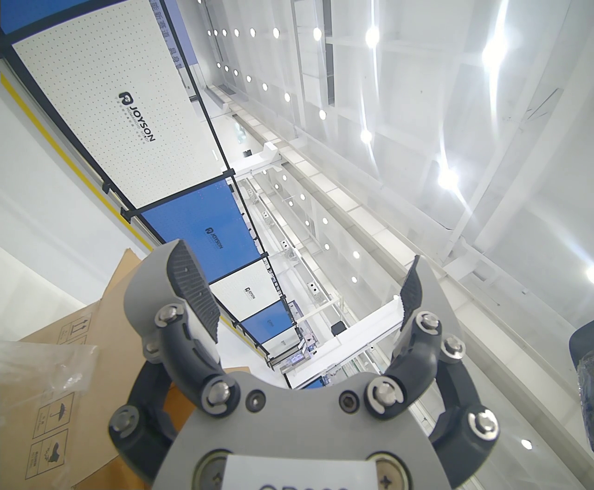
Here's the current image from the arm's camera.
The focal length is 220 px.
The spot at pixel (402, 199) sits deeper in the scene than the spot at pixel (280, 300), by 245cm.
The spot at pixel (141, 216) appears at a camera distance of 229cm.
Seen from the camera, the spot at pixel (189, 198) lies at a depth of 240cm.
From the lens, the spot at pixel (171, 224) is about 250cm away.
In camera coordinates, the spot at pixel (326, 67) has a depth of 734cm.
